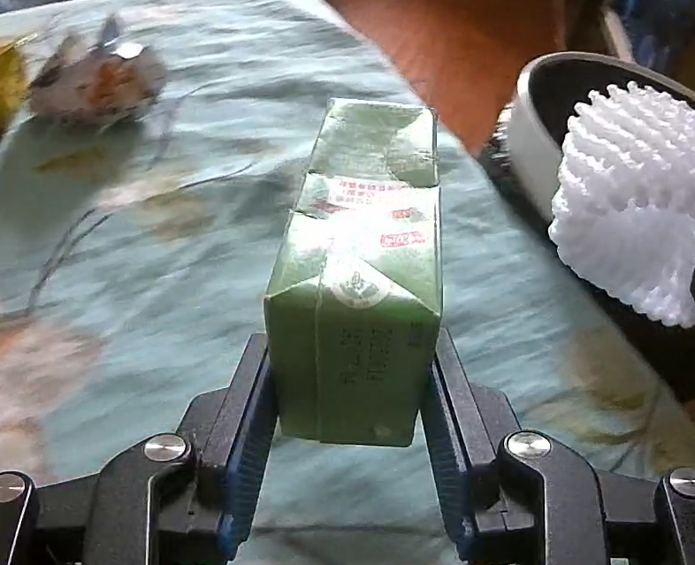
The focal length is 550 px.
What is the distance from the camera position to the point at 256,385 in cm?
10.1

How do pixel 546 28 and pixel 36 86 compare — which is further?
pixel 546 28

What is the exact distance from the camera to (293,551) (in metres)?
0.143

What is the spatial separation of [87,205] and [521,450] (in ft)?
0.668

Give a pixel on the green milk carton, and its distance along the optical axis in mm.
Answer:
(362, 273), 100 mm

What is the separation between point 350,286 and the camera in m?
0.097

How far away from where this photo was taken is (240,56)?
0.309 meters

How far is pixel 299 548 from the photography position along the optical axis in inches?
5.66

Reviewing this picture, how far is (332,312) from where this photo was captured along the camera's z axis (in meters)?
0.094

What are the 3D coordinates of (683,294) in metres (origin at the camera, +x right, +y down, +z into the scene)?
(0.115, 0.008, 0.162)

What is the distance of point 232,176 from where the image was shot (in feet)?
0.781

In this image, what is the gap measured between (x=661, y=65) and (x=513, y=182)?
690 millimetres

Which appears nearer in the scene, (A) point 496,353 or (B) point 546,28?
(A) point 496,353

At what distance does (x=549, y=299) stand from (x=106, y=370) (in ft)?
0.566

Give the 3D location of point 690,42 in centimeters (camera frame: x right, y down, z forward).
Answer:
(42.6, -27.9, 52.8)

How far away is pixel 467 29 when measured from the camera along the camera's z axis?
1.561m

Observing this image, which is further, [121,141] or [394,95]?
[394,95]

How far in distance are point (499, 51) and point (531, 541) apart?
1648 mm
